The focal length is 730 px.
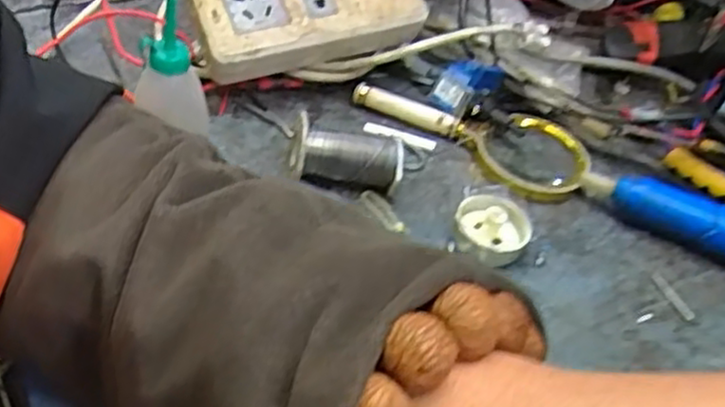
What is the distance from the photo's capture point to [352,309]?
0.18m

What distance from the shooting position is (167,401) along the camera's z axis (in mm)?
208

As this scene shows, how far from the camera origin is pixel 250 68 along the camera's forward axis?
45.3 centimetres

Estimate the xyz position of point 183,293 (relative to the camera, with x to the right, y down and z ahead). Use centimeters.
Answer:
(-5.3, 2.7, 21.3)

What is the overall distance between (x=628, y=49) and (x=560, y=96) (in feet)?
0.24

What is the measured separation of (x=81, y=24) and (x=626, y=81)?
0.41 m

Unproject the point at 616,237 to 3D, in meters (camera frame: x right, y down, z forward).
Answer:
(0.146, 0.019, 0.453)

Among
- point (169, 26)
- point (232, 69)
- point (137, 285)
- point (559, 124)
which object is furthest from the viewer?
point (559, 124)

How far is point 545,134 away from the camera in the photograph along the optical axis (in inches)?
19.70

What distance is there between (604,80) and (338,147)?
0.25 metres

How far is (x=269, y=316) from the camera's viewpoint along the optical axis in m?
0.19

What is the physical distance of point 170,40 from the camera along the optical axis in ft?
1.27

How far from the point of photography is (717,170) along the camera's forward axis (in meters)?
0.49

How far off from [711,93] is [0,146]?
484 millimetres

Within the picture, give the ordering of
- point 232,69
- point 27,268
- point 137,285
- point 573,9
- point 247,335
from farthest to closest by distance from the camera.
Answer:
point 573,9, point 232,69, point 27,268, point 137,285, point 247,335

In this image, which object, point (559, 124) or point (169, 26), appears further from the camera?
point (559, 124)

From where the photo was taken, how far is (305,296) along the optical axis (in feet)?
0.62

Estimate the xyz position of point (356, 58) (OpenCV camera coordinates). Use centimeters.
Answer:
(-0.5, -9.7, 48.5)

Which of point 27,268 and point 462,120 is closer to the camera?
point 27,268

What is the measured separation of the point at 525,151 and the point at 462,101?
0.05 metres

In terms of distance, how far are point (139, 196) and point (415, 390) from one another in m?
0.12

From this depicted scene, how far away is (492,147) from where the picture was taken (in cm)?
47.7

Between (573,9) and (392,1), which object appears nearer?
(392,1)
